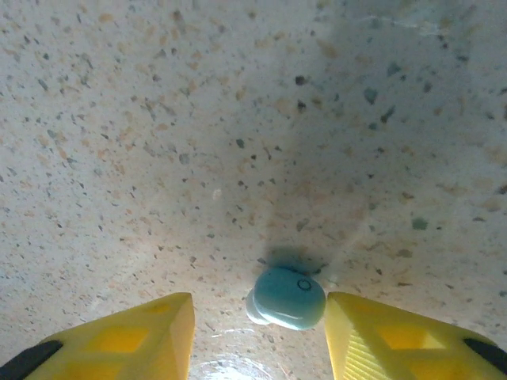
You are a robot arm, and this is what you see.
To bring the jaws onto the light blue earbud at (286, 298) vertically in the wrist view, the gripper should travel 0.5cm up.
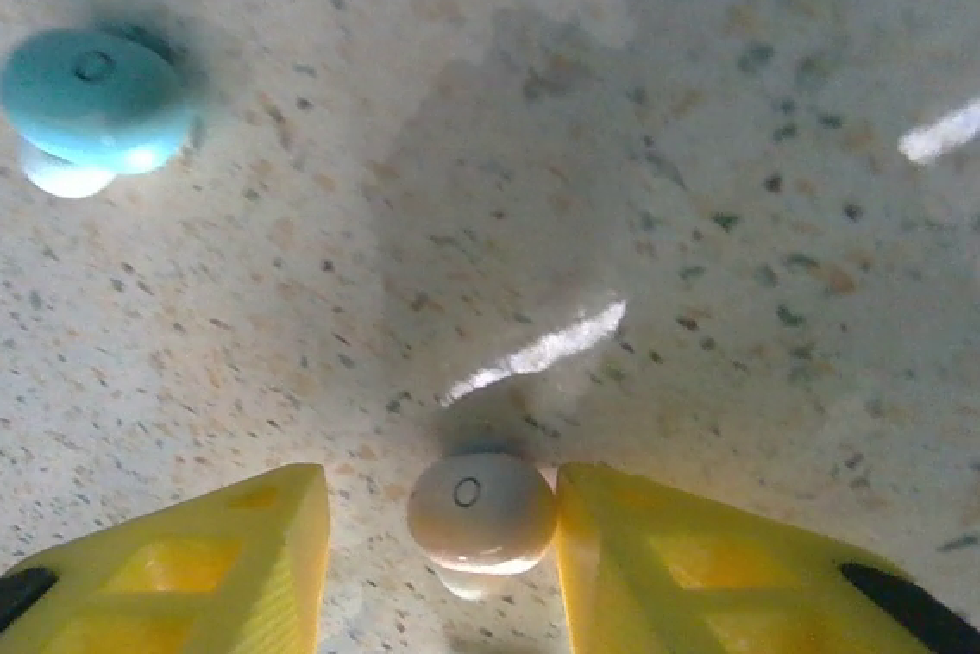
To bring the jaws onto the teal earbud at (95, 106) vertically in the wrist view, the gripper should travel 5.3cm up.
